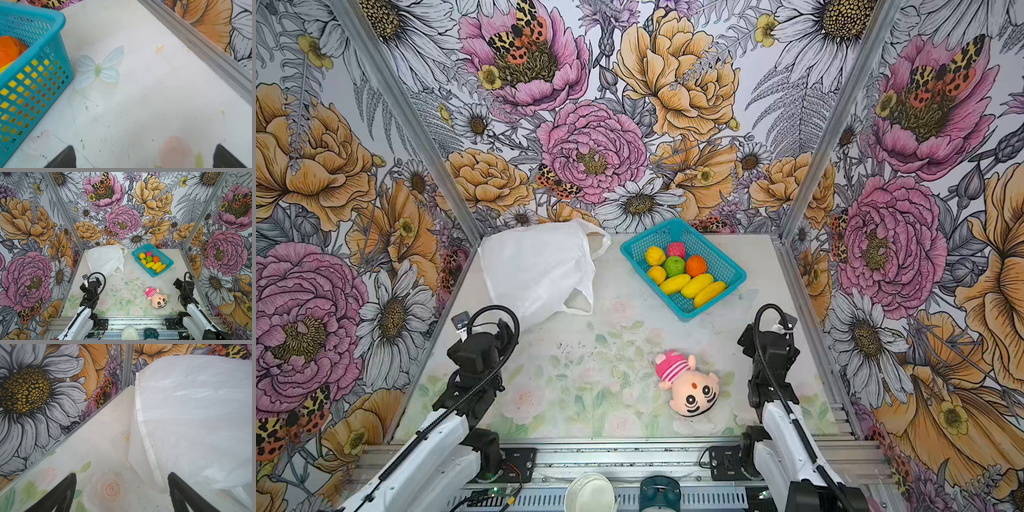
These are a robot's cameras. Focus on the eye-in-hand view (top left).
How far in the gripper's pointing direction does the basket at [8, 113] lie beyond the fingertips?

7.5 centimeters.

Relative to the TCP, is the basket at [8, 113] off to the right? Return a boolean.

False

